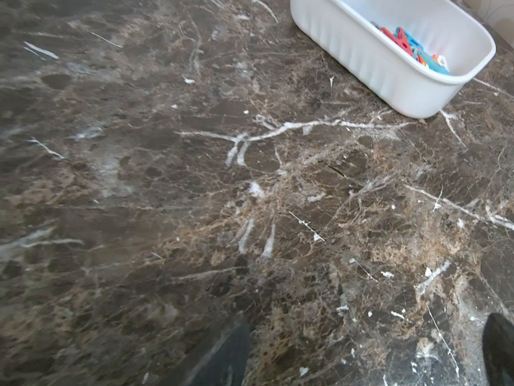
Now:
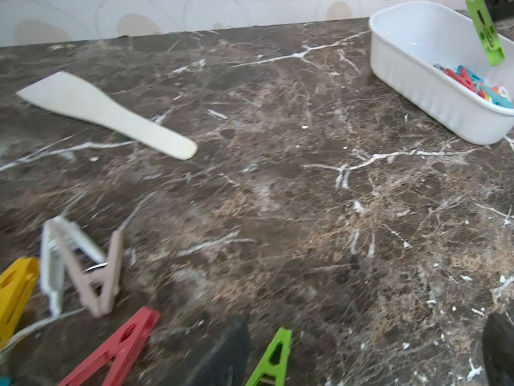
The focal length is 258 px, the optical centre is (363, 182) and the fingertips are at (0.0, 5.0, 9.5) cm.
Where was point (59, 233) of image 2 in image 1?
out of view
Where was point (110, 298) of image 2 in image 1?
out of view
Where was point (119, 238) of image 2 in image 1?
out of view
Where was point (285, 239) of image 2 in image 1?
[136, 238]
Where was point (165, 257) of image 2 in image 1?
out of view
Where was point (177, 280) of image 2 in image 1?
out of view
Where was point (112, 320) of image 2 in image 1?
out of view
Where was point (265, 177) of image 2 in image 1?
[115, 147]
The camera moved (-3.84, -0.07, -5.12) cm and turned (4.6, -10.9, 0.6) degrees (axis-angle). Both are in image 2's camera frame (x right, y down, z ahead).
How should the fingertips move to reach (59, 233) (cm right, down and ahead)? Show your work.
Same point in image 1: out of view, so can't triangulate
Depth ~ 19.5 cm
Right of the camera ~ -23.1 cm
Down from the camera ~ 3.6 cm
From the fingertips = (right, down, depth) - fingertips = (-23.1, 3.6, 19.5) - (0.0, 5.0, 9.5) = (-23.1, -1.4, 10.0) cm
If I closed now, would that point be between the fingertips? no
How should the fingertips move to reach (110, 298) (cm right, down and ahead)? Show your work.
Same point in image 1: out of view, so can't triangulate
Depth ~ 18.2 cm
Right of the camera ~ -18.0 cm
Down from the camera ~ 7.7 cm
From the fingertips = (right, down, depth) - fingertips = (-18.0, 7.7, 18.2) - (0.0, 5.0, 9.5) = (-18.0, 2.7, 8.7) cm
If I closed now, would that point be between the fingertips? no
